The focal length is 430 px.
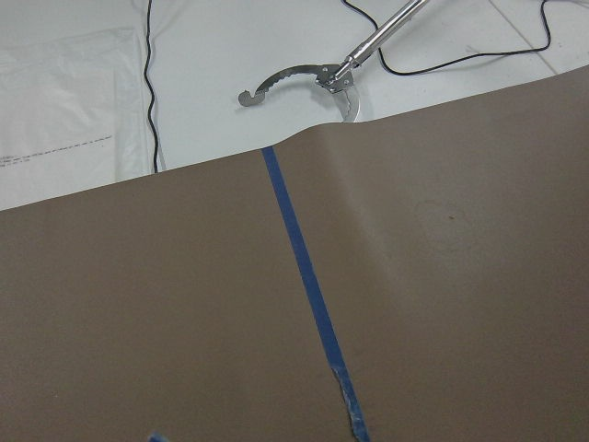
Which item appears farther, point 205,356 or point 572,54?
point 572,54

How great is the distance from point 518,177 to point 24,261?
1.319 feet

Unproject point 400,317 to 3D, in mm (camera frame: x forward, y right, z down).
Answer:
(296, 73, 65)

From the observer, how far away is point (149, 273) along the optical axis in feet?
1.06

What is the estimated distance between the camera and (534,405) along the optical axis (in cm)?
26.3

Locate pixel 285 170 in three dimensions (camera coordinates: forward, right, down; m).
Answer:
(0.366, -0.008, -0.045)

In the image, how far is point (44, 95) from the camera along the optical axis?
580 mm

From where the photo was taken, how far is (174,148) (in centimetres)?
52.3

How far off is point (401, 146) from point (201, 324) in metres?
0.22

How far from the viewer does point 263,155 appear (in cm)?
37.6

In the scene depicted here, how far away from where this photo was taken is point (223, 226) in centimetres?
34.1

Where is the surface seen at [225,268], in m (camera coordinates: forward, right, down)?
(0.322, -0.052, 0.034)

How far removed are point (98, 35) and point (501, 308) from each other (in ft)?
2.15

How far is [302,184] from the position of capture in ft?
1.17

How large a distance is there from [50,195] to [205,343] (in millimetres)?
317

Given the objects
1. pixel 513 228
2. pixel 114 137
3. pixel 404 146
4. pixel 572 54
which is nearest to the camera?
pixel 513 228

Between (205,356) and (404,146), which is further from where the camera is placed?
(404,146)

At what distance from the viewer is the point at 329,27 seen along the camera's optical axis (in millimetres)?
640

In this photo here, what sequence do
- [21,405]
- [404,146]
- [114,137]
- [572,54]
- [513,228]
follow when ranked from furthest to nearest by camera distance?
1. [572,54]
2. [114,137]
3. [404,146]
4. [513,228]
5. [21,405]

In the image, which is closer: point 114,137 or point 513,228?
point 513,228

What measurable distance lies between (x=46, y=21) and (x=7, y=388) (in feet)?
1.98

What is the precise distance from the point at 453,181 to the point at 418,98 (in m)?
0.24

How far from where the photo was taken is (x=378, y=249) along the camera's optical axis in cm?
32.4
